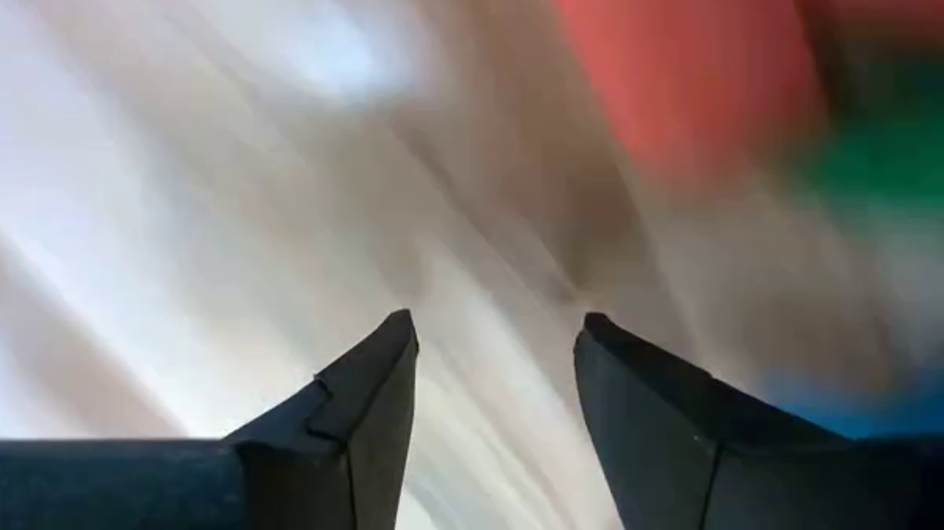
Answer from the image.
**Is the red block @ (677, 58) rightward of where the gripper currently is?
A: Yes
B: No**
A

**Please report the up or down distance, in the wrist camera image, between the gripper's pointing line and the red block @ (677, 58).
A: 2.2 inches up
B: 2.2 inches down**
A

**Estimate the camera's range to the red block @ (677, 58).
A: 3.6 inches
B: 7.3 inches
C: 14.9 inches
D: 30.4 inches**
A

